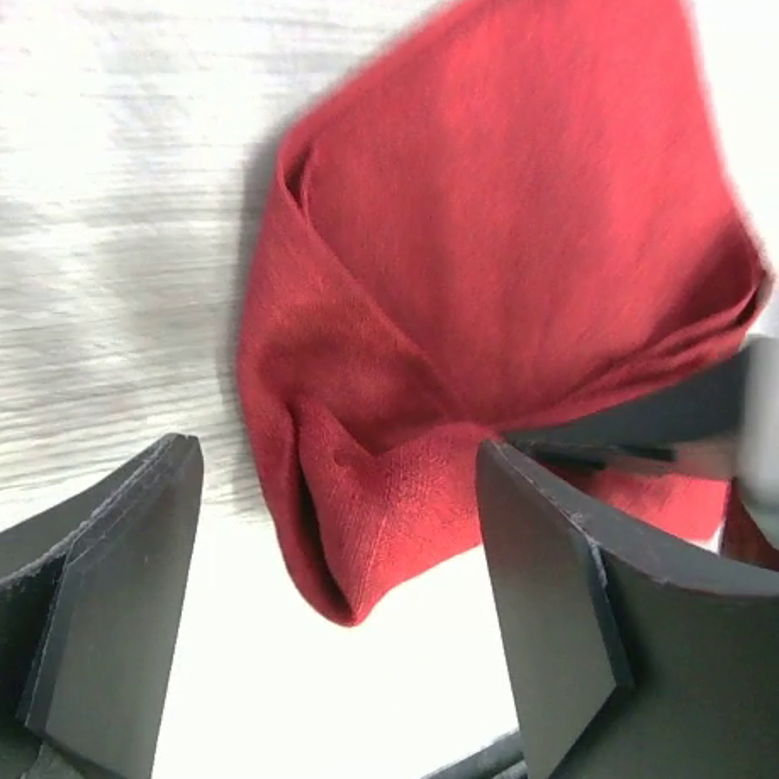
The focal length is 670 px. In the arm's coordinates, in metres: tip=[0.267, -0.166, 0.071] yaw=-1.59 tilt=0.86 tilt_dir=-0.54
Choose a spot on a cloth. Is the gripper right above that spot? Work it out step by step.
Cloth: at (504, 245)
Going straight down, the gripper lands at: (251, 413)
Gap right in the picture ≈ 0.098 m
Gap up in the picture ≈ 0.049 m
Picture right, in the arm's axes = (cos(yaw), sin(yaw)) = (cos(-1.59), sin(-1.59)) = (-0.019, -1.000)
Picture up, in the arm's axes = (-sin(yaw), cos(yaw)) = (1.000, -0.019)
Move = gap right × picture right + gap up × picture up = 0.098 × (-0.019, -1.000) + 0.049 × (1.000, -0.019) = (0.047, -0.099) m
Target = tip + move = (0.267, -0.166) + (0.047, -0.099) = (0.314, -0.265) m
Length of the move = √(0.047² + (-0.099)²) = 0.110 m
Lined up (within 0.02 m)? 0.110 ≥ 0.02, so no
